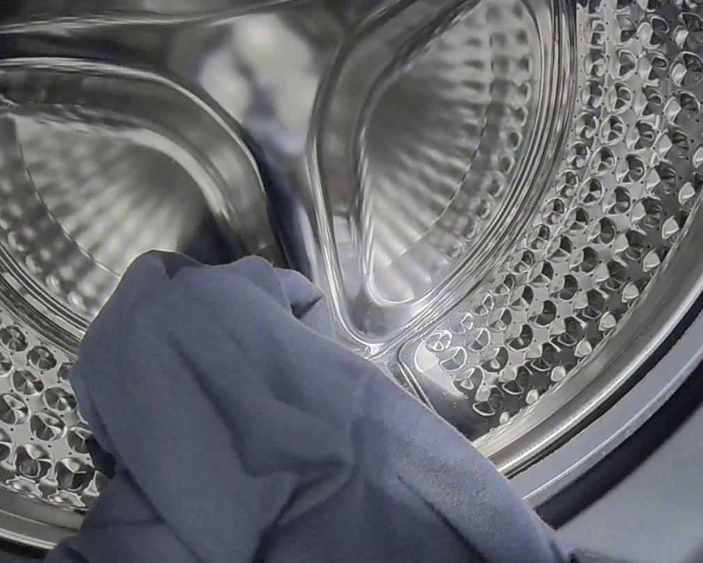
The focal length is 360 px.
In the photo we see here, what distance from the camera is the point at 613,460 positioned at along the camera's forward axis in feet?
0.304

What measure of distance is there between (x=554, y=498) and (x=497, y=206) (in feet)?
0.945

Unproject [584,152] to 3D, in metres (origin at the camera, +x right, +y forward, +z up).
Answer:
(0.187, 0.263, 0.119)

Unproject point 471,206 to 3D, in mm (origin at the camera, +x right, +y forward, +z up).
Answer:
(111, 337, 75)

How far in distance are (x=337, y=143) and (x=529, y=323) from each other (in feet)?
0.660

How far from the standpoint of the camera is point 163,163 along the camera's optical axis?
0.789 ft

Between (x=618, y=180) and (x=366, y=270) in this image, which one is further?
(x=366, y=270)

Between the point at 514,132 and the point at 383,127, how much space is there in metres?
0.137

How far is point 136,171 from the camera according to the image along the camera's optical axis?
0.239 metres

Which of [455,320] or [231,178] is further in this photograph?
[455,320]

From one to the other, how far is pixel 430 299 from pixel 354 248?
0.351 feet

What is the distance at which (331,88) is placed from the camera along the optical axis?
0.236 m

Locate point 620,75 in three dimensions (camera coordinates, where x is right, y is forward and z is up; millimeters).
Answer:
(191, 218, 171)

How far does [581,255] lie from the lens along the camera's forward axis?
0.820ft

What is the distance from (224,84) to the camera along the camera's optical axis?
0.223 metres

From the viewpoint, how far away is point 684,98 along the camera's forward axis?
172 mm

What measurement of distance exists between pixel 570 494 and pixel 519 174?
0.300 metres

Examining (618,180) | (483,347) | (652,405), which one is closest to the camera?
(652,405)

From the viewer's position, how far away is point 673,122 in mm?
183

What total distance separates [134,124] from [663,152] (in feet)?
1.147

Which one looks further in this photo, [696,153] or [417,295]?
[417,295]

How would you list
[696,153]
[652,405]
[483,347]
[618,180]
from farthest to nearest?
[483,347]
[618,180]
[696,153]
[652,405]

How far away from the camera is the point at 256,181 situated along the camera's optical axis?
0.252m
